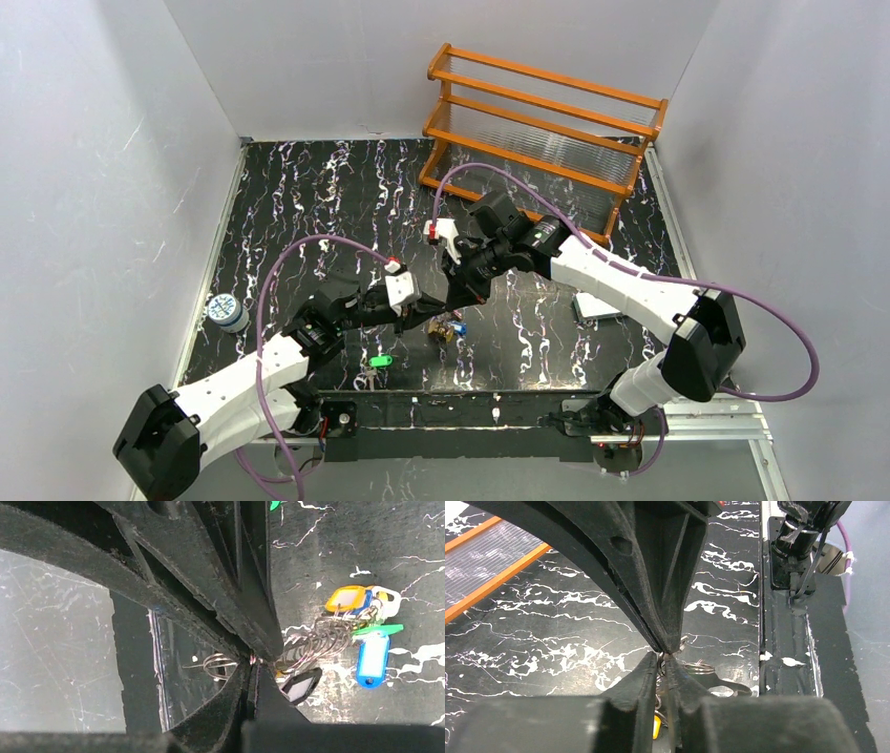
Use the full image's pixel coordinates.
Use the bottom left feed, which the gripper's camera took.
- what depth is the spot at x=10, y=530 at
[centimetres] No need to be exact. Say it as you would aloud.
- Ten centimetres
- what depth is the spot at x=114, y=692 at
[centimetres] No need to be exact. Say it as you would aloud.
- Forty-one centimetres
- what depth is the spot at x=266, y=620 at
[centimetres] No need to be exact. Say it as you would aloud.
- Fourteen centimetres
- what depth is the spot at x=333, y=698 at
[centimetres] No need to be exact. Say it as you would aloud.
- Thirty centimetres
